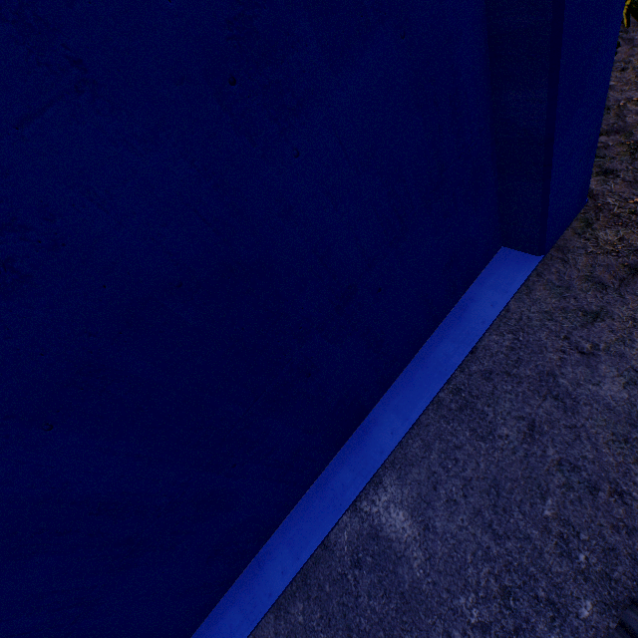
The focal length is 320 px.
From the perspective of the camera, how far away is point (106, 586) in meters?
2.54

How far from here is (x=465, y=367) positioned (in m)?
3.81

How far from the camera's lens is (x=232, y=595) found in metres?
3.77

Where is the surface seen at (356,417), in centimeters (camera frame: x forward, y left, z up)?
(388, -45, -119)

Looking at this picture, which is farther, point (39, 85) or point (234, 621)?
point (234, 621)

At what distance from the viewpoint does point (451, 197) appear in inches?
121

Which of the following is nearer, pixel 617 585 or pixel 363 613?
pixel 617 585

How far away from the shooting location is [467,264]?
3895mm

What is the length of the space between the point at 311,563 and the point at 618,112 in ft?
23.5

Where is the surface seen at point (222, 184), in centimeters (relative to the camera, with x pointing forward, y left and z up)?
(174, 52, 73)

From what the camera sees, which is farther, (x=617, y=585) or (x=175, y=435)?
(x=617, y=585)

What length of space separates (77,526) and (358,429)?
2833mm

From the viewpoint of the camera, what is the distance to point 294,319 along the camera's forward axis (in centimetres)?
252

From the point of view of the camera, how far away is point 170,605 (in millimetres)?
3215

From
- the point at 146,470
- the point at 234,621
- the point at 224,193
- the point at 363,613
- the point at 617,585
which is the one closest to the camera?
the point at 224,193

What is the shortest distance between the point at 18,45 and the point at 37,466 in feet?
6.50

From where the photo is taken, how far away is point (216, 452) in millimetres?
2639

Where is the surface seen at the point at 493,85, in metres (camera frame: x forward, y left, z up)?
(2.71, -1.48, 1.98)

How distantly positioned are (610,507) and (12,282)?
14.4 ft

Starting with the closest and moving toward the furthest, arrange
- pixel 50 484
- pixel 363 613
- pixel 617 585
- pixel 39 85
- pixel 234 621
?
pixel 39 85 < pixel 50 484 < pixel 617 585 < pixel 363 613 < pixel 234 621

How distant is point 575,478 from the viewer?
288cm

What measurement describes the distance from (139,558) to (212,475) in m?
0.87

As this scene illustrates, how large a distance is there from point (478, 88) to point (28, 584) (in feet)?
16.1
